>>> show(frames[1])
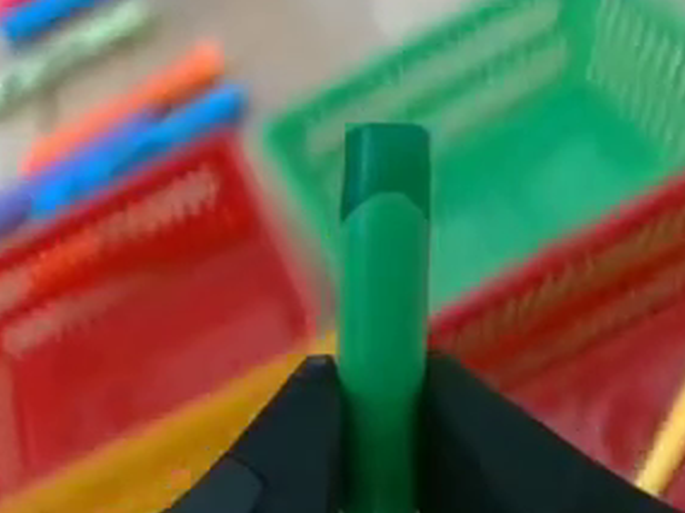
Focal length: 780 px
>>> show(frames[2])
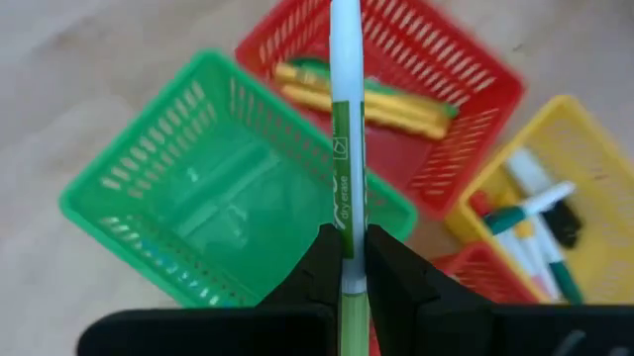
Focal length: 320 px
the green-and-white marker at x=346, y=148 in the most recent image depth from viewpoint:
3.6 inches
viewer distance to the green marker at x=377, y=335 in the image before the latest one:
3.6 inches
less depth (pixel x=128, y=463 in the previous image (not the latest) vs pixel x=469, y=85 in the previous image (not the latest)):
pixel x=128, y=463 in the previous image (not the latest)
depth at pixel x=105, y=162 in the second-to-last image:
15.1 inches
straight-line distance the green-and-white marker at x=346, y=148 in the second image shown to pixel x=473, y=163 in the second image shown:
5.0 inches
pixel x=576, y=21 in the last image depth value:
11.5 inches
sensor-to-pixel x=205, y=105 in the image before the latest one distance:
15.2 inches
